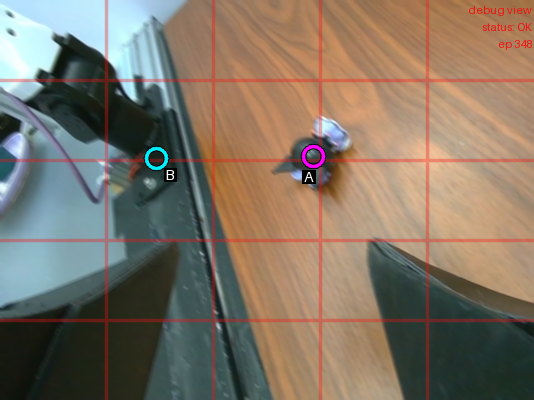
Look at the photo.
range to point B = 16 inches.
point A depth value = 10 inches.
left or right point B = Left.
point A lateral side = Right.
